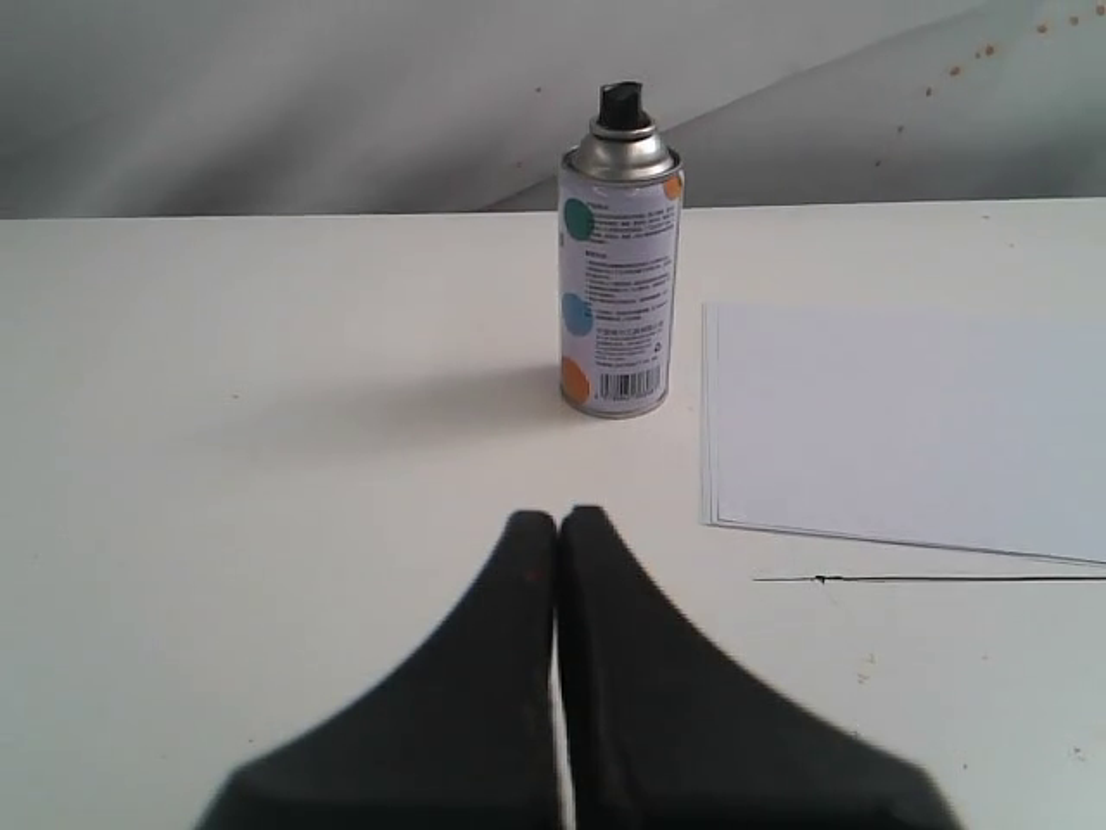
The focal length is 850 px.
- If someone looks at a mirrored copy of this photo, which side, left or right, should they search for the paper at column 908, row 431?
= left
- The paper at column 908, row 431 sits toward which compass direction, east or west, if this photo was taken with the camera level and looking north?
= east
